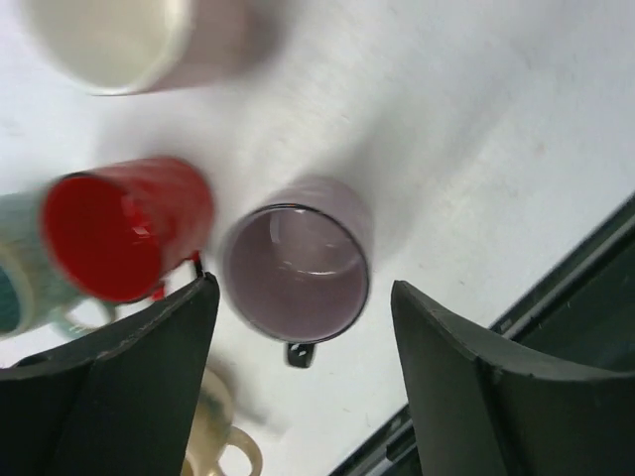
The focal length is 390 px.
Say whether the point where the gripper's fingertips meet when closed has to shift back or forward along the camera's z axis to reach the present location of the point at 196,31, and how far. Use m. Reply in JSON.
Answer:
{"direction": "forward", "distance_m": 0.028}

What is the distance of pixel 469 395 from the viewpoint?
74 mm

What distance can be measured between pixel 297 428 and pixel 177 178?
26.8 centimetres

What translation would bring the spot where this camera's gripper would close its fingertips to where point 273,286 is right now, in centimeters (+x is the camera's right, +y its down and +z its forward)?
(-2.5, 1.4, 13.0)

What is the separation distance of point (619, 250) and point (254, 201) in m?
0.261

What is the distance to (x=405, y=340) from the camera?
0.128 m

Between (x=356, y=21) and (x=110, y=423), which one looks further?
(x=356, y=21)

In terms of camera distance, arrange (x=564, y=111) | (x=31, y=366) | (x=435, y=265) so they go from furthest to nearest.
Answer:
(x=435, y=265) → (x=564, y=111) → (x=31, y=366)

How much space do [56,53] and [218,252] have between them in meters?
0.181

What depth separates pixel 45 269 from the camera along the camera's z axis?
0.917 feet

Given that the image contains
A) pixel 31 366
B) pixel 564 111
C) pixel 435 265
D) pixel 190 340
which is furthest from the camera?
pixel 435 265

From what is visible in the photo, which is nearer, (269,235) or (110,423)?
(110,423)

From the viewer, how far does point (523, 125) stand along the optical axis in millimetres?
247

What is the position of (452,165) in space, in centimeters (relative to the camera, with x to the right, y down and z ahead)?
(9.3, -5.2, 26.4)

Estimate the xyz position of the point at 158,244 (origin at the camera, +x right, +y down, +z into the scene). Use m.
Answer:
(-0.093, 0.001, 0.230)

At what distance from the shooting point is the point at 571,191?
0.256 meters

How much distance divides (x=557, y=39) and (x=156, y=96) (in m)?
0.267

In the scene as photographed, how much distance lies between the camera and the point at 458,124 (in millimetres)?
254

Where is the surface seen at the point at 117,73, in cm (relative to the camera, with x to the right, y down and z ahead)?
(-9.2, -7.8, 17.9)

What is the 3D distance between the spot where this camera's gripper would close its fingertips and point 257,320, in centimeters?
10.0

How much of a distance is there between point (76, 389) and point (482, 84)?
0.261 meters

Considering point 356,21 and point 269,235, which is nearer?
point 356,21

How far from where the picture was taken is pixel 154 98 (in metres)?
0.287

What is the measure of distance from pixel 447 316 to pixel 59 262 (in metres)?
0.251

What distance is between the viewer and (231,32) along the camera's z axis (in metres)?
0.226

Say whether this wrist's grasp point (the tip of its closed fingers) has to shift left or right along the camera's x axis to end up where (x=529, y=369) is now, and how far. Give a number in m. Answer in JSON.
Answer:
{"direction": "right", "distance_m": 0.041}

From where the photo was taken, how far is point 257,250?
275 millimetres
